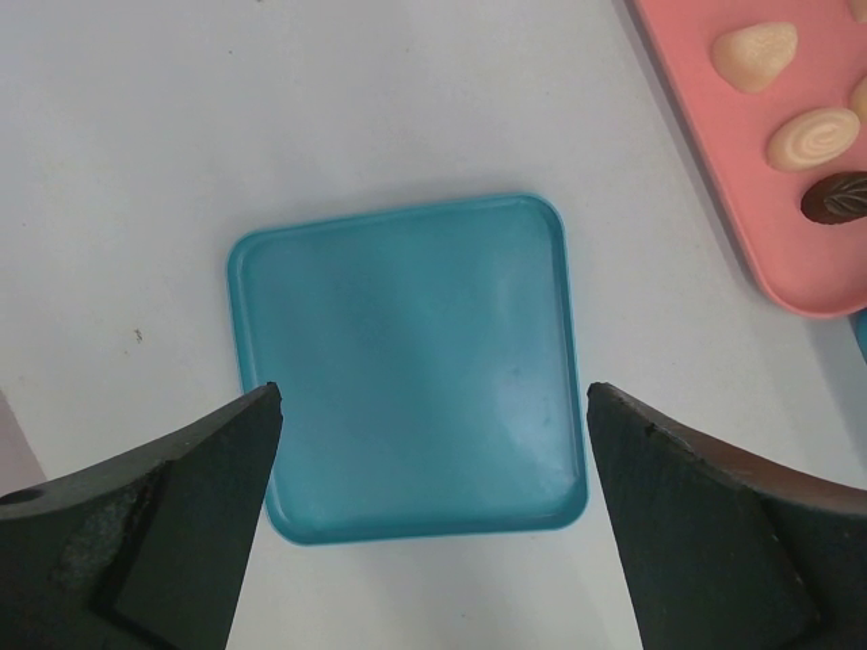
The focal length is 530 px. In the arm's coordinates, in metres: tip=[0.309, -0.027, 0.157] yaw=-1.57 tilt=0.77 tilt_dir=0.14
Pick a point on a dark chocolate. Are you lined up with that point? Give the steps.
Dark chocolate: pixel (835, 202)
Going straight down, the gripper lands at: (469, 330)
Offset right in the image ≈ 0.179 m
Offset up in the image ≈ 0.066 m
Image right, in the arm's axes = (cos(yaw), sin(yaw)) = (cos(-1.57), sin(-1.57)) = (0.001, -1.000)
Image up, in the arm's axes = (-sin(yaw), cos(yaw)) = (1.000, 0.001)
Move = offset right · image right + offset up · image up = 0.179 · (0.001, -1.000) + 0.066 · (1.000, 0.001) = (0.066, -0.179) m
New position = tip + move = (0.309, -0.027) + (0.066, -0.179) = (0.375, -0.206) m
Distance to move = √(0.066² + (-0.179)²) = 0.191 m
Lined up (within 0.02 m)? 0.191 ≥ 0.02, so no
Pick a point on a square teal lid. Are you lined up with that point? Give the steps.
Square teal lid: pixel (411, 331)
Going straight down, the gripper lands at: (469, 330)
Offset right in the image ≈ -0.033 m
Offset up in the image ≈ -0.001 m
Image right, in the arm's axes = (cos(yaw), sin(yaw)) = (cos(-1.57), sin(-1.57)) = (0.001, -1.000)
Image up, in the arm's axes = (-sin(yaw), cos(yaw)) = (1.000, 0.001)
Move = offset right · image right + offset up · image up = -0.033 · (0.001, -1.000) + (-0.001) · (1.000, 0.001) = (-0.001, 0.033) m
New position = tip + move = (0.309, -0.027) + (-0.001, 0.033) = (0.308, 0.006) m
Distance to move = √((-0.001)² + 0.033²) = 0.033 m
Lined up (within 0.02 m)? 0.033 ≥ 0.02, so no
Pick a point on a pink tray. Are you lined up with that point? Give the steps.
Pink tray: pixel (808, 264)
Going straight down, the gripper lands at: (469, 330)
Offset right in the image ≈ 0.175 m
Offset up in the image ≈ 0.036 m
Image right, in the arm's axes = (cos(yaw), sin(yaw)) = (cos(-1.57), sin(-1.57)) = (0.001, -1.000)
Image up, in the arm's axes = (-sin(yaw), cos(yaw)) = (1.000, 0.001)
Move = offset right · image right + offset up · image up = 0.175 · (0.001, -1.000) + 0.036 · (1.000, 0.001) = (0.036, -0.175) m
New position = tip + move = (0.309, -0.027) + (0.036, -0.175) = (0.345, -0.202) m
Distance to move = √(0.036² + (-0.175)²) = 0.179 m
Lined up (within 0.02 m)? 0.179 ≥ 0.02, so no
